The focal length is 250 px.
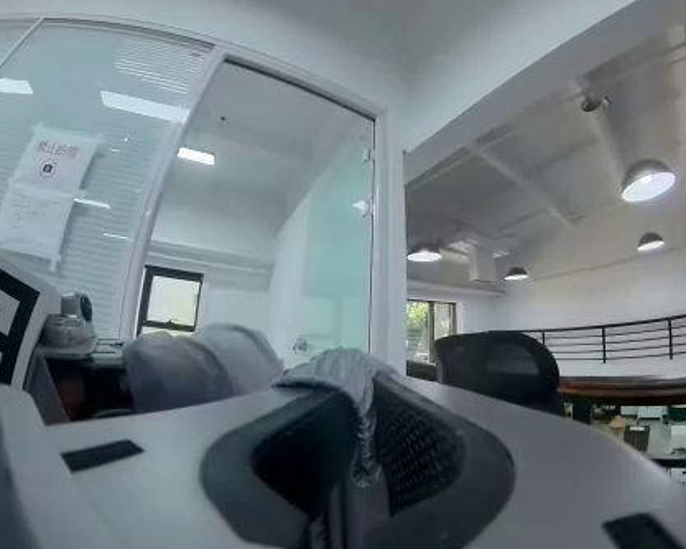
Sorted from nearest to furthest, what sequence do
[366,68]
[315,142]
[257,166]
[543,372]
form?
[543,372], [366,68], [315,142], [257,166]

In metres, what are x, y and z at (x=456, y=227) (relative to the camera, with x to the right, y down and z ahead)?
(2.185, -0.889, 4.416)

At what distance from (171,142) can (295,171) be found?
2.782m

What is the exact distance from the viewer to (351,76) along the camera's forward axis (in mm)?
1144

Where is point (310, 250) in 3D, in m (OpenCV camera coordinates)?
(-0.250, -0.178, 1.876)

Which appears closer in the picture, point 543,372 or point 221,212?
point 543,372

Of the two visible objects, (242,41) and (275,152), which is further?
(275,152)

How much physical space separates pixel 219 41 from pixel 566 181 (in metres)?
4.733

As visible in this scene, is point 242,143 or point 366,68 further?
point 242,143

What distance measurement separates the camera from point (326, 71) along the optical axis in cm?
107.7

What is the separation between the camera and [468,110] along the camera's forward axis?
2.896ft

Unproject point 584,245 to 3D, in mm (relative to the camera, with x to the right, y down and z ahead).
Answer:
(4981, -490, 3732)

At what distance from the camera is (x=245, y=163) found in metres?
3.223

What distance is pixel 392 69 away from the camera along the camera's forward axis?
131.2 cm

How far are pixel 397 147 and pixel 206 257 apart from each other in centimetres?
316.4

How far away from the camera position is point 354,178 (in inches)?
52.40

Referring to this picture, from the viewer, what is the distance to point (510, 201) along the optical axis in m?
3.615

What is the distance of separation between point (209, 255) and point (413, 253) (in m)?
2.898

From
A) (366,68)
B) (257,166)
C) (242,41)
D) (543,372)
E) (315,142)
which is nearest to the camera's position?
(543,372)

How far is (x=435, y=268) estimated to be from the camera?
4.633 m

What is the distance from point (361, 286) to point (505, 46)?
128.9 cm

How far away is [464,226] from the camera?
443.4 cm

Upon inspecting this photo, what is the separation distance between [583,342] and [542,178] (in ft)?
12.002
